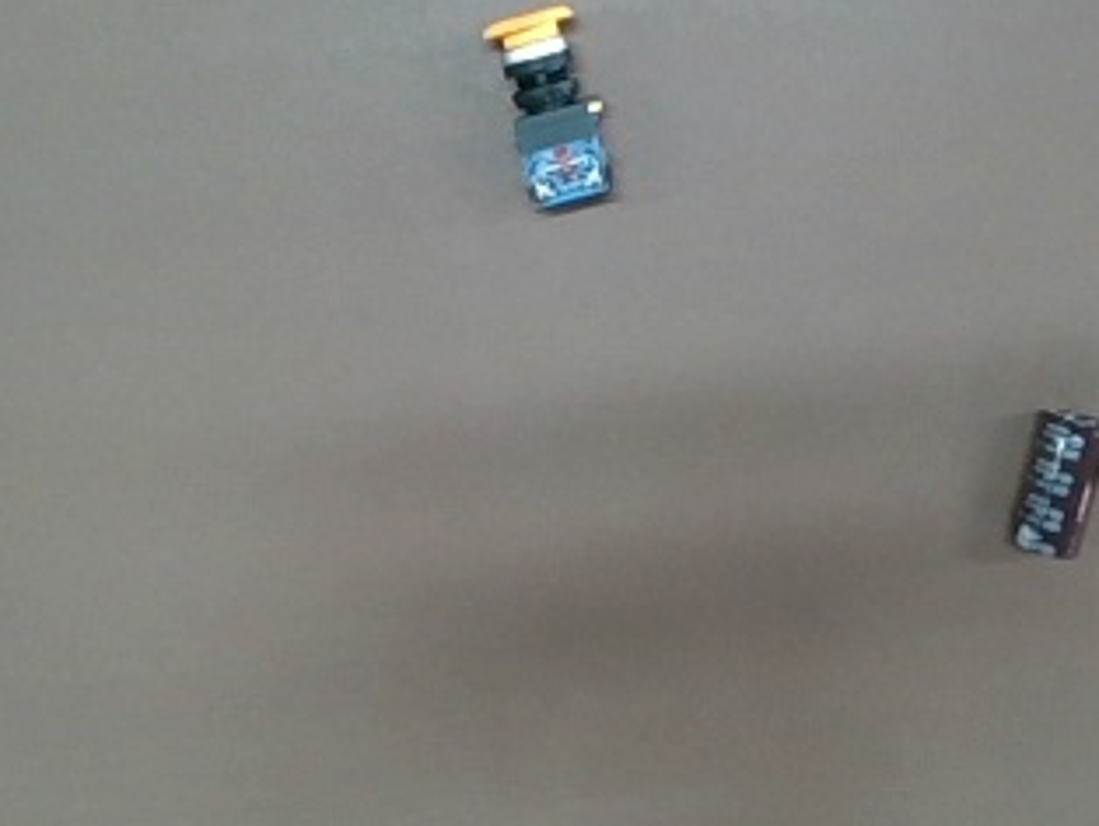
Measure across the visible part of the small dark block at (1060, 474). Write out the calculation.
True size ≈ 6.4 cm
Opposite edges: (1042, 554), (1075, 414)
Size in pixels = √((1075 - 1042)² + (554 - 414)²) = 144 px
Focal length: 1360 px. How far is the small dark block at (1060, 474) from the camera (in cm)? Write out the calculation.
Distance = focal length · true size / size in pixels = 1360 · 6.4 / 144 = 60.4 cm
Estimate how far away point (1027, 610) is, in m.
0.628
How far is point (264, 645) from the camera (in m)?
0.638
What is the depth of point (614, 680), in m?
0.638
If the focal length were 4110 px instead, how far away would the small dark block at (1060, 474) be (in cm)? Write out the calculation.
Distance = focal length · true size / size in pixels = 4110 · 6.4 / 144 = 182.7 cm
